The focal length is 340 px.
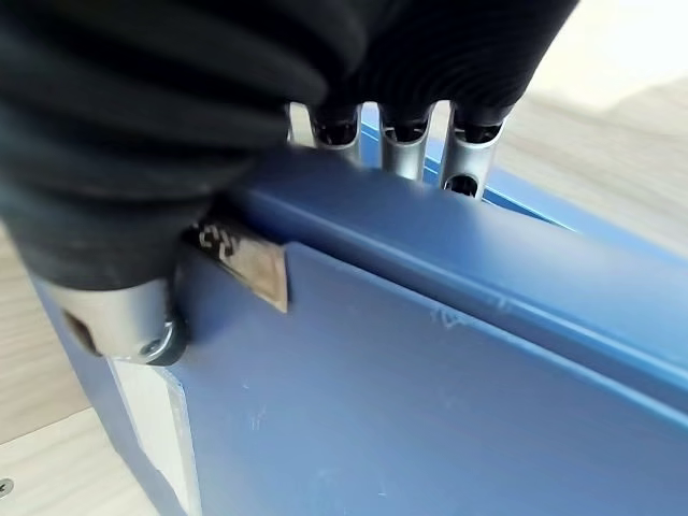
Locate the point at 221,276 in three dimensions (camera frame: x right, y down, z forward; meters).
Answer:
(-0.026, 0.001, 0.083)

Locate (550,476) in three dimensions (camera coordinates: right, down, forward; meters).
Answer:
(0.040, 0.037, 0.061)

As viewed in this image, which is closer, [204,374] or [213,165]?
[213,165]

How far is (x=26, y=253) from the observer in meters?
0.066

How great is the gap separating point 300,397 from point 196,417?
60 mm

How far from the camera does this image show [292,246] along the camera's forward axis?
67 mm

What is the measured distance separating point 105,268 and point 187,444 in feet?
0.340

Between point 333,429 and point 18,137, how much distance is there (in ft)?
0.270

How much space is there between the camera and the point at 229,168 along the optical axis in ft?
0.212

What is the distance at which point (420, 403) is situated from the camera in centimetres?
6.7

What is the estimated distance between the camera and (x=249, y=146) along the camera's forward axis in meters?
0.064

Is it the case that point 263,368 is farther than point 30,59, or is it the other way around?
point 263,368

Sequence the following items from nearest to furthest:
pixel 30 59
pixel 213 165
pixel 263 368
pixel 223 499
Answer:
pixel 30 59
pixel 213 165
pixel 263 368
pixel 223 499

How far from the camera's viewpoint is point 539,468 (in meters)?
0.061

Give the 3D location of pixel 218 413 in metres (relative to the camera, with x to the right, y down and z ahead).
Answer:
(-0.037, 0.047, 0.114)

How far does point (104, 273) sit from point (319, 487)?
0.271ft

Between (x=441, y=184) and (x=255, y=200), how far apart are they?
75 millimetres

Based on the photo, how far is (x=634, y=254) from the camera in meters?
0.066

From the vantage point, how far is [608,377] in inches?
1.98

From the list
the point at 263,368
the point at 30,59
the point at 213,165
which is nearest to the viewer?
the point at 30,59

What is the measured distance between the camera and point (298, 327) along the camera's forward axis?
7.6cm

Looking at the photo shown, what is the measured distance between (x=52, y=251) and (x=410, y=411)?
75 millimetres

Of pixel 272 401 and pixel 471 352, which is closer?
pixel 471 352
